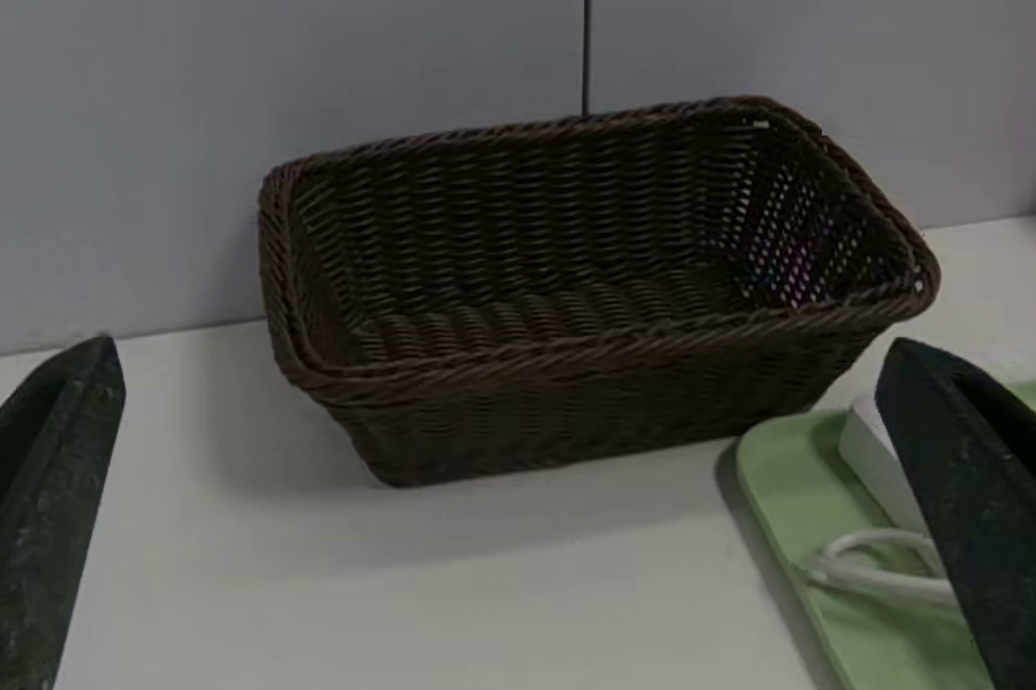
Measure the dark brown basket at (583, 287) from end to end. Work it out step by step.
Actual size ~ 29.6 cm
Endpoints: (269, 331), (921, 240)
Apparent size = sqrt((921 - 269)**2 + (331 - 240)**2) = 658 px
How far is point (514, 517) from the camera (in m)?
0.486
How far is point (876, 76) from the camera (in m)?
0.571
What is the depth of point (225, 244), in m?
0.597
